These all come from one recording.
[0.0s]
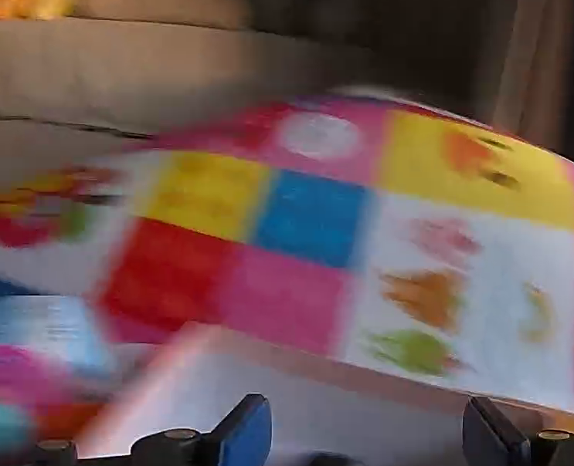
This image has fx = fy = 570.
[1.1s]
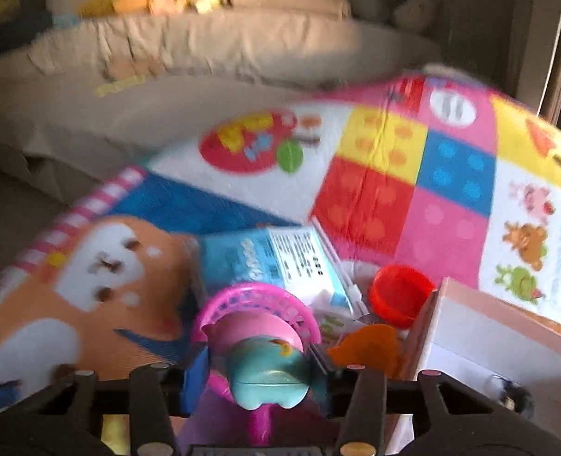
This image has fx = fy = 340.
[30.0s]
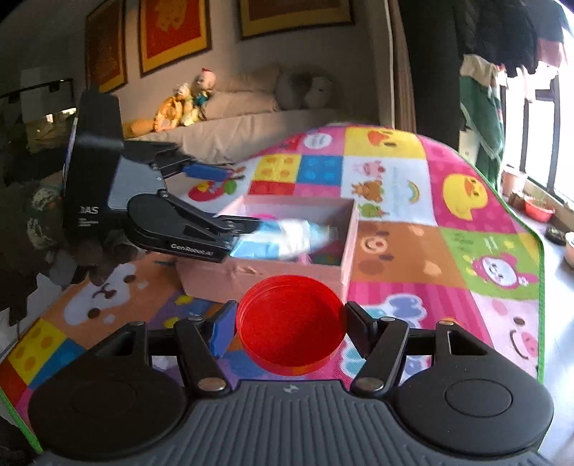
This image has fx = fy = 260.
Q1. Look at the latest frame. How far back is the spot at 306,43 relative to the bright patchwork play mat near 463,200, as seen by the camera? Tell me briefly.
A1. 0.698 meters farther.

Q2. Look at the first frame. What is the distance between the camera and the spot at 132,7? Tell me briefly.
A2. Depth: 1.266 meters.

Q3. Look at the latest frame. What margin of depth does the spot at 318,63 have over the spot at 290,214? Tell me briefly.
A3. My estimate is 0.801 meters.

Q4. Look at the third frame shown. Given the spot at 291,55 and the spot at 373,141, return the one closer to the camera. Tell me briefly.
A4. Pretty sure it's the spot at 373,141.

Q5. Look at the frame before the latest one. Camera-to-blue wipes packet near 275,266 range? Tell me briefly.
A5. The depth is 0.240 meters.

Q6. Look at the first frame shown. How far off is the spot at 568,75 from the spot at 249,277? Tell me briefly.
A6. That's roughly 0.710 meters.

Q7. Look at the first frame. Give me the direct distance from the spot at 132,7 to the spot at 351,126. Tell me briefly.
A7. Around 0.916 meters.

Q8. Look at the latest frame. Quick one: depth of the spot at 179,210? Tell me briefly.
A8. Somewhere near 0.202 meters.

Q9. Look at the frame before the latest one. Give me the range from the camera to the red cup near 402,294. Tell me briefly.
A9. Approximately 0.286 meters.

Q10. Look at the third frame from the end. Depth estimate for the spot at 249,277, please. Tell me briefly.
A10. 0.453 meters.

